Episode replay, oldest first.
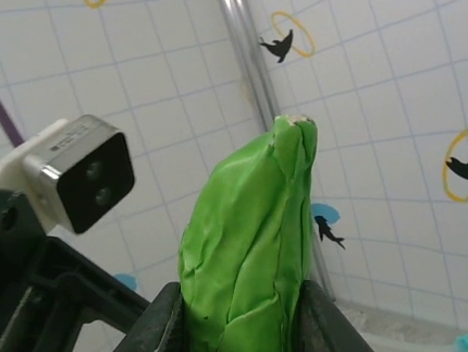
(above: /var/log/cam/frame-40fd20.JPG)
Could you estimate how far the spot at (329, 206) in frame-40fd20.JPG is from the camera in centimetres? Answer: 78 centimetres
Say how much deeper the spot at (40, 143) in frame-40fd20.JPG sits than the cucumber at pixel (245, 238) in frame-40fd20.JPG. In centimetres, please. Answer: 10 centimetres
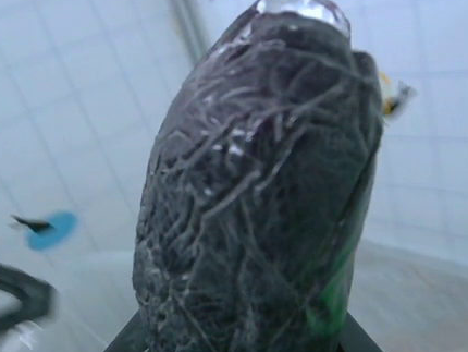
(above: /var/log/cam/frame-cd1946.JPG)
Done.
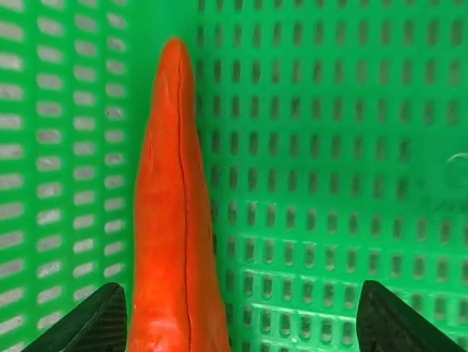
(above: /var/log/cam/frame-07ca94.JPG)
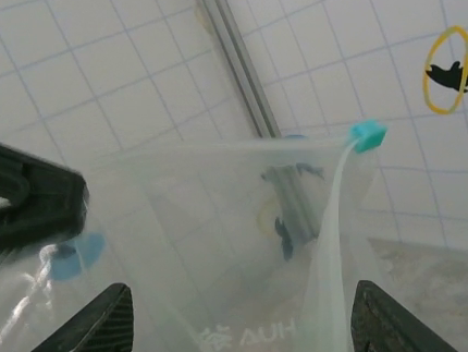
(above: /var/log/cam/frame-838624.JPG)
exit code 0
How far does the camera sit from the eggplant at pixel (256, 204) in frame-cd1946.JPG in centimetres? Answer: 6 centimetres
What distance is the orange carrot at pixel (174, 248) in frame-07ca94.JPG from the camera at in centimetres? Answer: 13 centimetres
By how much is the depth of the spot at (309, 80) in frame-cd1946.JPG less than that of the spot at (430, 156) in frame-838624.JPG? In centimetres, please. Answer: 50 centimetres
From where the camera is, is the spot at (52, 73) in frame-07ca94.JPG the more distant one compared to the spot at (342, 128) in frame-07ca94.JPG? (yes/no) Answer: no
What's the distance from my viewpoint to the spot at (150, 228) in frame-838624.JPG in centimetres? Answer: 64 centimetres
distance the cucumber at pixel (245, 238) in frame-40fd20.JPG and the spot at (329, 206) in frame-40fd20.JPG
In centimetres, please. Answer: 73 centimetres
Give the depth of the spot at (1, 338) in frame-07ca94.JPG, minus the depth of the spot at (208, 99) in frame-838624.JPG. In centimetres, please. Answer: -61 centimetres
